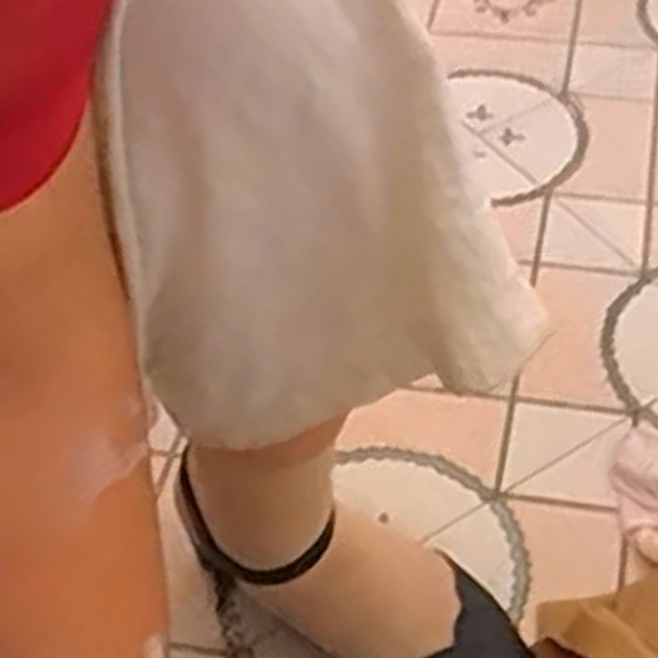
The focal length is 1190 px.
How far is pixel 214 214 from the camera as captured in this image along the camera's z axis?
0.339 m

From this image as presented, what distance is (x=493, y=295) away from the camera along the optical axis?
35.5cm

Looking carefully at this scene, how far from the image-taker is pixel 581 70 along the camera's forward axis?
3.321 ft

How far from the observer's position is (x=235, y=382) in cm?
41.9

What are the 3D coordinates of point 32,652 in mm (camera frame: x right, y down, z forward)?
(-85, 94, 349)

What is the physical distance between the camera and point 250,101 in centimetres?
31.5

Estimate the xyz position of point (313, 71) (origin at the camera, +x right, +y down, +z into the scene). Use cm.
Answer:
(-0.4, -6.7, 31.6)

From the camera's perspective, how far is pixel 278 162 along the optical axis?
0.336 metres

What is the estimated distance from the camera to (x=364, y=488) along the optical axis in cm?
74.1

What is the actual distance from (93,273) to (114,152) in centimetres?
3.5

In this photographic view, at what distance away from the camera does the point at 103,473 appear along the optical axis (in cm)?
34.2

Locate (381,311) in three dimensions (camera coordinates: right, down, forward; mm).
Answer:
(18, -6, 412)

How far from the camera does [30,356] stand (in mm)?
327
